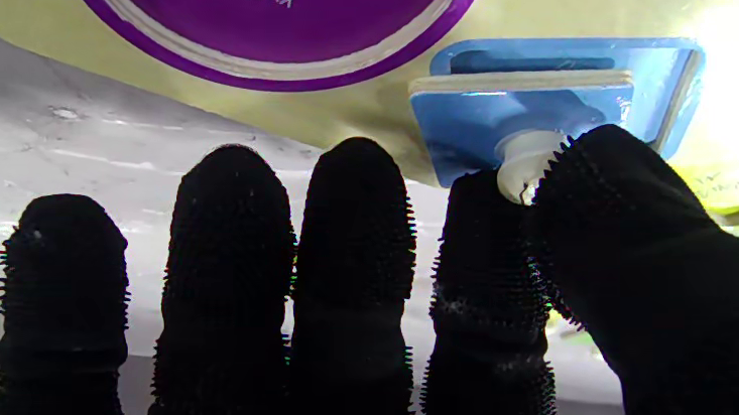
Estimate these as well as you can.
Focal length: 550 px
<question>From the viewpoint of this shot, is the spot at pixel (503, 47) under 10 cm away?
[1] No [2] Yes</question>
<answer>2</answer>
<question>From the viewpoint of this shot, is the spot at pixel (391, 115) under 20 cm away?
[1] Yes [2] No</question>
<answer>1</answer>
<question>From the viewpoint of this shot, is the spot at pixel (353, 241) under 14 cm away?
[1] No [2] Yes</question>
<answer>2</answer>
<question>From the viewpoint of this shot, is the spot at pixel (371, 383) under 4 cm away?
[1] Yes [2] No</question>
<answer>2</answer>
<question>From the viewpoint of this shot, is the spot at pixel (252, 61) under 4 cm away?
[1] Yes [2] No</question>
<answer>2</answer>
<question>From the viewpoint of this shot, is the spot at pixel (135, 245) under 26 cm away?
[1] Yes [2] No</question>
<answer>1</answer>
